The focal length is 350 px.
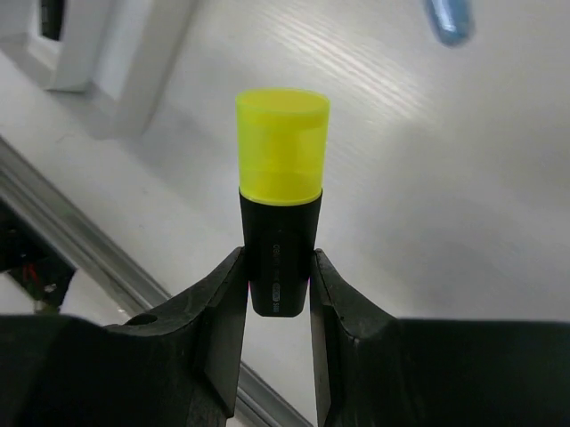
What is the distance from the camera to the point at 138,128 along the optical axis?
0.334m

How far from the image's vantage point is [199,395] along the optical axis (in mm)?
69

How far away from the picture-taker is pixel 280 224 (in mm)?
117

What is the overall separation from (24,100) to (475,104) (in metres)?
0.472

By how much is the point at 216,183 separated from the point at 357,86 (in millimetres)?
151

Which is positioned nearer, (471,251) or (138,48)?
(471,251)

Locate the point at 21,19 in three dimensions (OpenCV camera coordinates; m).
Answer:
(-0.283, -0.201, 0.362)

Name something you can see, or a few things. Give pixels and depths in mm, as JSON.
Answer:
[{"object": "highlighter", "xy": [280, 209], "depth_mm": 113}]

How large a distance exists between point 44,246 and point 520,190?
1.706 ft

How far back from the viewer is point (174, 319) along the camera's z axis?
0.075 meters

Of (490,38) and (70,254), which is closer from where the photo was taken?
(490,38)

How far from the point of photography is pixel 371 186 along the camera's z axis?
0.268 meters

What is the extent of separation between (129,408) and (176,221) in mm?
323

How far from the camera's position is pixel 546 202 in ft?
0.739

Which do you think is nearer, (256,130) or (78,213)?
(256,130)

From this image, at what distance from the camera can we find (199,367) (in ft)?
0.217

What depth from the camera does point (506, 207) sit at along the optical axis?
0.235 meters

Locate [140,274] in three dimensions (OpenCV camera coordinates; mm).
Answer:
(-174, 72, 396)
